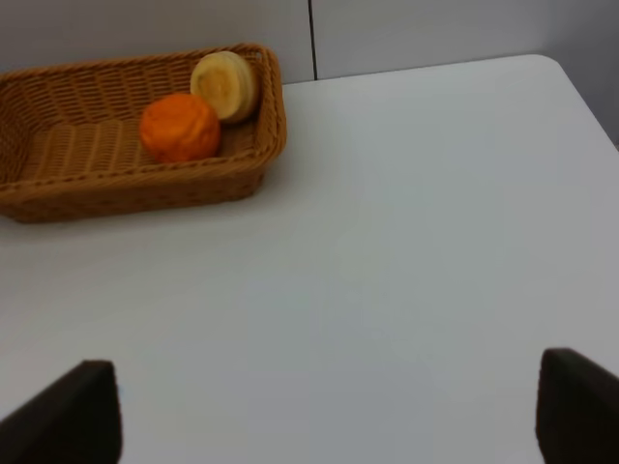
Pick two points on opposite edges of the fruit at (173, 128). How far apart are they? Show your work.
Physical size ≈ 7.3 cm
Endpoints: (139, 128), (220, 128)
Size in the image = 220 - 139 = 81 px
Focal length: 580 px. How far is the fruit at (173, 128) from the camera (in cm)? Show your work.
Depth = focal length · physical size / size in the image = 580 · 7.3 / 81 = 52.3 cm
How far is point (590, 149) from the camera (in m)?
0.563
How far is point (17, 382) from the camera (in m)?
0.428
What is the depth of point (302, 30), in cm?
63.2
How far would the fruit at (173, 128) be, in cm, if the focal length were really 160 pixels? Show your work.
Depth = focal length · physical size / size in the image = 160 · 7.3 / 81 = 14.4 cm
